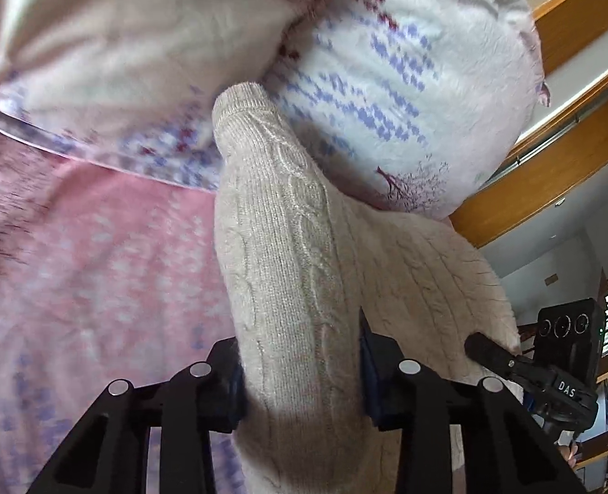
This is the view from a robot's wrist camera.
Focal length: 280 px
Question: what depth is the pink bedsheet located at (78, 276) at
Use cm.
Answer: 10.9cm

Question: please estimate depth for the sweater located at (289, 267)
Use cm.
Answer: 9.3cm

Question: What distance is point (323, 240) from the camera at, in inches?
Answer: 4.0in

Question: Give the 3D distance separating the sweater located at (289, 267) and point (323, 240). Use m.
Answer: 0.017m

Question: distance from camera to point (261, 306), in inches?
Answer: 3.5in

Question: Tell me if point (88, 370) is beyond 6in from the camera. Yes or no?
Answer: no

